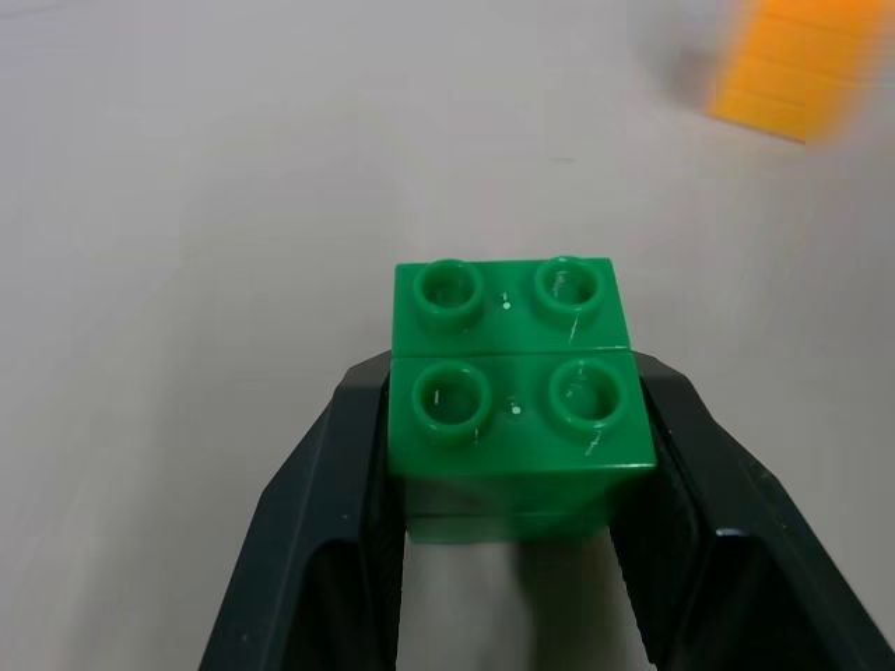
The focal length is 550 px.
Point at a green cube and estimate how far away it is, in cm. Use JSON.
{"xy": [520, 439], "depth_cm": 6.8}
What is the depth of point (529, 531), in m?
0.088
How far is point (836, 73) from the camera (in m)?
0.134
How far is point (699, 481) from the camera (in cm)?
6.2
